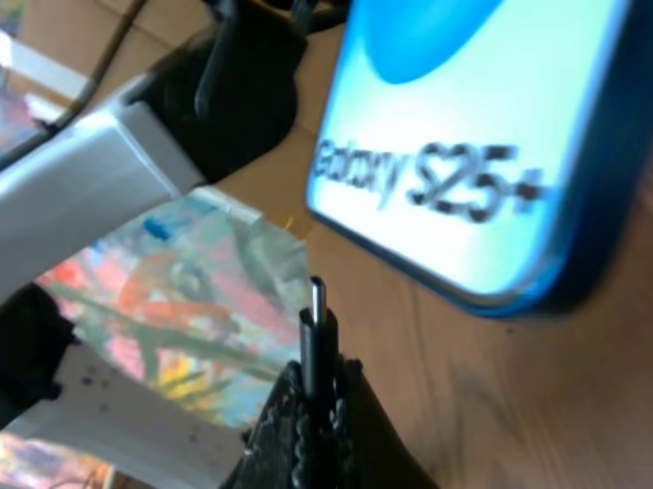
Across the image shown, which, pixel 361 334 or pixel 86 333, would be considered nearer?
pixel 361 334

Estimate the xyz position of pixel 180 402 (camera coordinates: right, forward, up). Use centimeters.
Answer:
(-44.8, 132.8, -48.4)

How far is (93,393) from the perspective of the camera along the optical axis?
0.318 meters

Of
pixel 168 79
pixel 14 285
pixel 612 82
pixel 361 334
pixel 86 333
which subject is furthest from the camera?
pixel 86 333

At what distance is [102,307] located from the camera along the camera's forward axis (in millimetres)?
1077

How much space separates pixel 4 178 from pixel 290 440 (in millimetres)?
214

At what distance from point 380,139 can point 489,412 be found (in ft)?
1.311

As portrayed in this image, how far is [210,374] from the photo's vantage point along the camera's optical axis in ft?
4.124

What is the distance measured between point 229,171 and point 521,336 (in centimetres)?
32.7

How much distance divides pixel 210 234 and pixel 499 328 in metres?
0.684

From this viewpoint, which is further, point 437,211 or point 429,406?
point 429,406

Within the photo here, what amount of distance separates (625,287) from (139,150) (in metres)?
0.367

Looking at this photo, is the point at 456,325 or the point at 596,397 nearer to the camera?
the point at 596,397

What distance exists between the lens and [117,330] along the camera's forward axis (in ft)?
3.710

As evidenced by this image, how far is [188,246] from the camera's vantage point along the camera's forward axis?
3.223 ft

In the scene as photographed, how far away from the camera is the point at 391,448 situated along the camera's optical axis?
6.4 cm

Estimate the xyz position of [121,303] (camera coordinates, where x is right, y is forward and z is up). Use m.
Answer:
(-0.509, 1.074, -0.147)

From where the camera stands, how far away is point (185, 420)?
0.374 m

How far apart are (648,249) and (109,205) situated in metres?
0.389

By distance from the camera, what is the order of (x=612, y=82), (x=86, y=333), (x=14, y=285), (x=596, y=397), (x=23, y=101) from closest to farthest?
(x=612, y=82)
(x=14, y=285)
(x=596, y=397)
(x=23, y=101)
(x=86, y=333)

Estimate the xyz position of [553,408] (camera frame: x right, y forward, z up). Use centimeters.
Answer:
(18.2, 36.2, -13.2)

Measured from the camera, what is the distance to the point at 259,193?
885 mm

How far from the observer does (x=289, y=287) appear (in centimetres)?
107.1
